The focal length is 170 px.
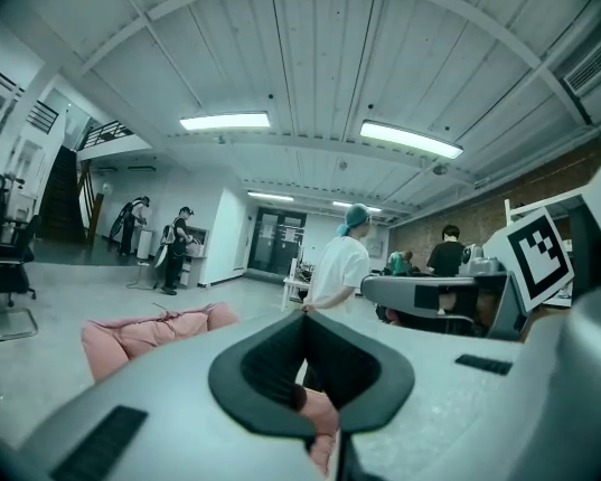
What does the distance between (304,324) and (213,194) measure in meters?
4.13

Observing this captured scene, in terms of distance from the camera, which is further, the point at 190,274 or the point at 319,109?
the point at 190,274

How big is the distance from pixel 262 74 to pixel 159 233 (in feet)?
13.17

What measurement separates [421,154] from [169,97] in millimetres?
3743

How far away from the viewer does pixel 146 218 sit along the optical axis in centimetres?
338.9

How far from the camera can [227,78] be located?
1305 mm

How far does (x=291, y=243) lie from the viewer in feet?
16.19

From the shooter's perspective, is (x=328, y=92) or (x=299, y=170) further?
(x=299, y=170)

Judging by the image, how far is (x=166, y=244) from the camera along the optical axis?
2739mm

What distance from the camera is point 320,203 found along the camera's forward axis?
456.3 centimetres

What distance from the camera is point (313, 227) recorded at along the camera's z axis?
4.86 metres

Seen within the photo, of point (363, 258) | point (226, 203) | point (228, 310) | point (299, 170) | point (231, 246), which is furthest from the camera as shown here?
point (231, 246)

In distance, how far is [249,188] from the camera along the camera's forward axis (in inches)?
170.36

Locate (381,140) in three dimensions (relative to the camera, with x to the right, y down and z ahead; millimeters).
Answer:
(1138, -1405, 2010)

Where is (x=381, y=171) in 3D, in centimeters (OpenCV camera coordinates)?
(150.4, -127.4, 281.3)

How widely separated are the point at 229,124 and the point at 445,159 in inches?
119.85

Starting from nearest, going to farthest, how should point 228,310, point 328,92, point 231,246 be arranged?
1. point 228,310
2. point 328,92
3. point 231,246

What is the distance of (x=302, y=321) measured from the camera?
0.10 metres

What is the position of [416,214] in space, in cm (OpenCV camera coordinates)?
(307.3, -66.3, 389.2)

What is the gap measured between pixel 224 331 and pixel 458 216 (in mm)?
4126

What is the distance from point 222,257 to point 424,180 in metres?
4.82

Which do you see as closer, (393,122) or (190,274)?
(393,122)

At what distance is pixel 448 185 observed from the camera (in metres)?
2.57
